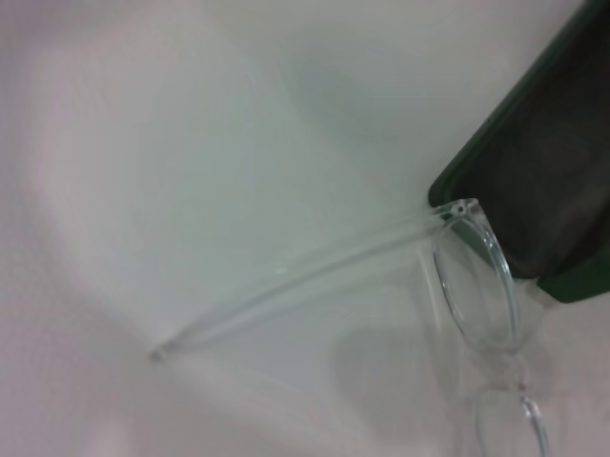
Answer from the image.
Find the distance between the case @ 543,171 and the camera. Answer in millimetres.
289
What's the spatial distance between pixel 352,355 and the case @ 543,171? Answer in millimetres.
131
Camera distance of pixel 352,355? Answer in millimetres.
276
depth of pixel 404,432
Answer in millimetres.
275
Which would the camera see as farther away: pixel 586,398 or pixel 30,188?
pixel 586,398
